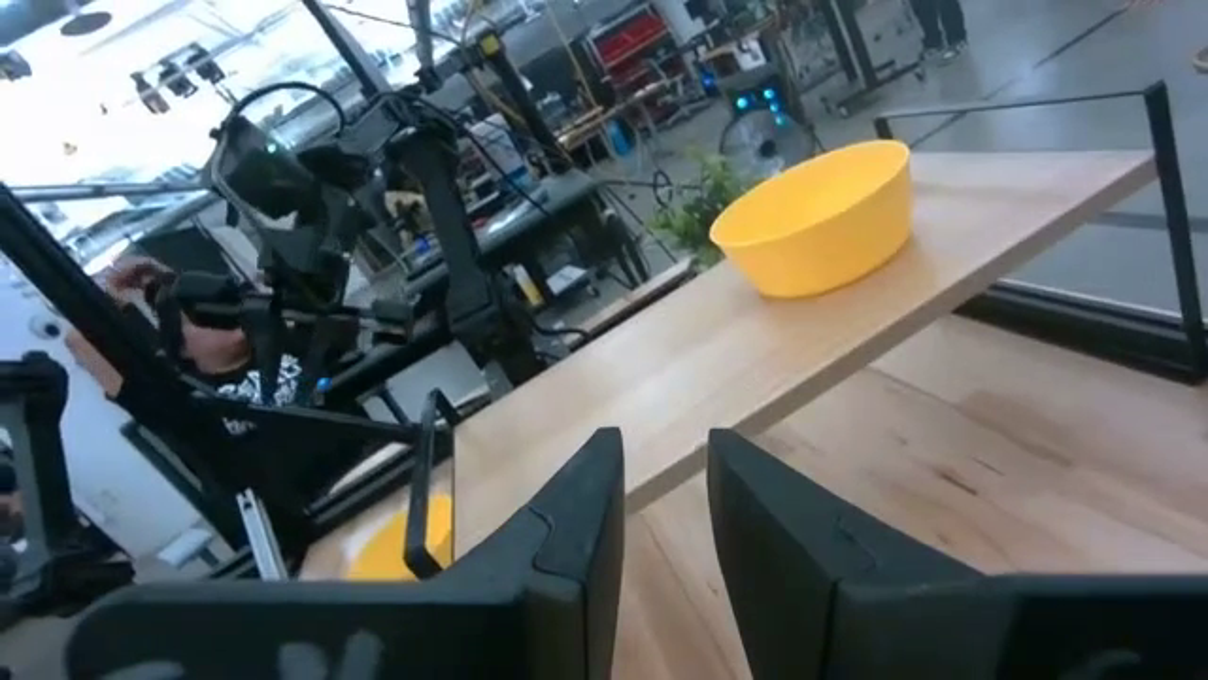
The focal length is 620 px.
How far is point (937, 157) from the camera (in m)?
0.425
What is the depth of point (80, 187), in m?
3.216
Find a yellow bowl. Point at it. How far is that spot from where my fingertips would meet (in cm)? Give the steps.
Where the fingertips would meet: at (666, 447), depth ~ 10.9 cm
Yellow bowl: at (816, 227), depth ~ 31.8 cm
Forward = object depth - fingertip depth = 31.8 - 10.9 = 20.9 cm
Right of the fingertips ~ 9.8 cm
Down from the fingertips ~ -7.8 cm
Straight-line distance = sqrt(forward**2 + right**2 + down**2) = sqrt(20.9**2 + 9.8**2 + (-7.8)**2) = 24.4 cm
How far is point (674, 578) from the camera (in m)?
0.429
